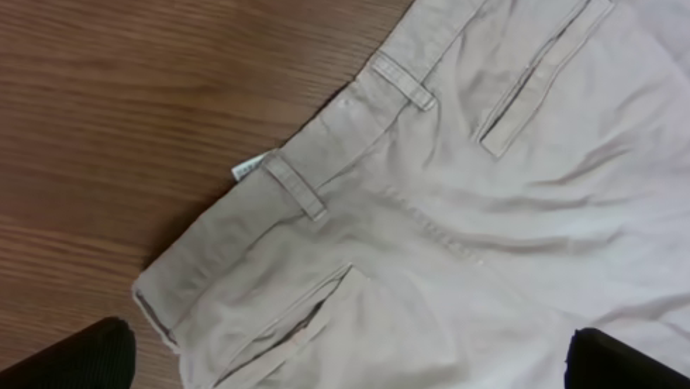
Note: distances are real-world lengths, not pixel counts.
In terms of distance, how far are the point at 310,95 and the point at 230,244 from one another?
0.121 meters

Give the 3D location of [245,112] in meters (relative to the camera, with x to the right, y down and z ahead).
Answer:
(-0.069, -0.058, 0.320)

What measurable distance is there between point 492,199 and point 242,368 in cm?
22.4

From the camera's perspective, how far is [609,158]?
13.52 inches

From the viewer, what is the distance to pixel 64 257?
0.324 metres

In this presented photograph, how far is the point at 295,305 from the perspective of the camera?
1.117 ft

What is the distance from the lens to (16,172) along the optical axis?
1.030 ft

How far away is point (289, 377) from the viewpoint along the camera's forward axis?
0.348 meters

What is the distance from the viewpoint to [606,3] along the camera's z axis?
327 millimetres

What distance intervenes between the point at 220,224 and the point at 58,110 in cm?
13.3

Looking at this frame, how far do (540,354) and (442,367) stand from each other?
7.9 centimetres

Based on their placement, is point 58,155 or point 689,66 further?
point 689,66

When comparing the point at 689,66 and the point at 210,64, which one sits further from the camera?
the point at 689,66

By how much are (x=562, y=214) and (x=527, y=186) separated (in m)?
0.037

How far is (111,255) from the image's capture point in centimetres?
32.6

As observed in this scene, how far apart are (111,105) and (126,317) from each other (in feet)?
0.495

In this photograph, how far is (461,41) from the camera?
324mm

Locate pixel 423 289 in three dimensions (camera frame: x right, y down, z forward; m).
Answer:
(0.059, 0.072, 0.347)

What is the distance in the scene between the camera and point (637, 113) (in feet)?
1.116

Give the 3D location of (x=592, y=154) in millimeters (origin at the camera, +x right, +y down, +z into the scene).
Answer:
(188, -31, 342)
